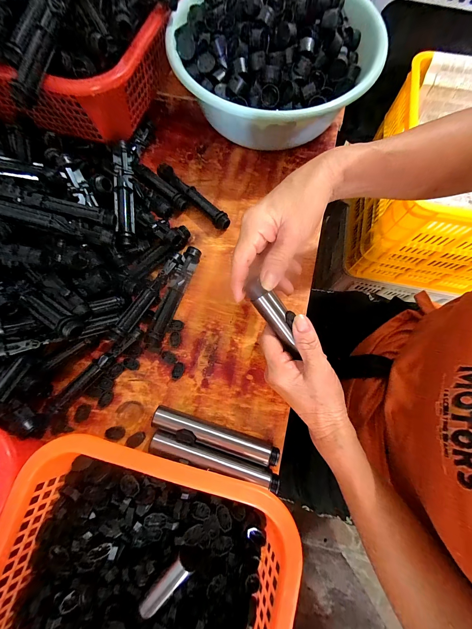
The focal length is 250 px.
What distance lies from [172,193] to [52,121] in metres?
0.195

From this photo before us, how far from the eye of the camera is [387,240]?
22.48 inches

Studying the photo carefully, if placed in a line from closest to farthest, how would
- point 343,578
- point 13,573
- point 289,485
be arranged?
point 13,573 → point 289,485 → point 343,578

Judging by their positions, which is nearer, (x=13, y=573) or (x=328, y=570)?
(x=13, y=573)

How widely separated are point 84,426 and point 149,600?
0.186m

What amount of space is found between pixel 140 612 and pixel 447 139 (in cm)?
52.1

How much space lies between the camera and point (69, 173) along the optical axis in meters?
0.308

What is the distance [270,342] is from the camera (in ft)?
0.879

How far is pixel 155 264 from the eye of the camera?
1.179 ft

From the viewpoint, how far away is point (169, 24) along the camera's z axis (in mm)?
349

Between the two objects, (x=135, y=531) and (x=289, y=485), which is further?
(x=289, y=485)

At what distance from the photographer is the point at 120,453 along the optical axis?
0.223 m

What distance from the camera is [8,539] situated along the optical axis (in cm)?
20.9

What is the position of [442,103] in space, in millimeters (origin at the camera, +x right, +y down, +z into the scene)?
(479, -490, 580)

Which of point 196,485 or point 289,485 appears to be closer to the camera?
point 196,485

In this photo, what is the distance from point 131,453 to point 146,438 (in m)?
0.084

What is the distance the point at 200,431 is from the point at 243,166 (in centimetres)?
40.0

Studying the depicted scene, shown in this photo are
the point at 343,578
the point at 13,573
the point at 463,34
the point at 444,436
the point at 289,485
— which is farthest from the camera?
the point at 343,578

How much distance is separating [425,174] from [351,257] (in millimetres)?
512

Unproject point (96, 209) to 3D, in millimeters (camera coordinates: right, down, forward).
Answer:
(-172, -129, 307)

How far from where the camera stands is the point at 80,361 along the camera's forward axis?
12.99 inches

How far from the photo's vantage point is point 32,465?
215mm

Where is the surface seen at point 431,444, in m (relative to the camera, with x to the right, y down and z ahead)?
(0.173, 0.115, 0.221)
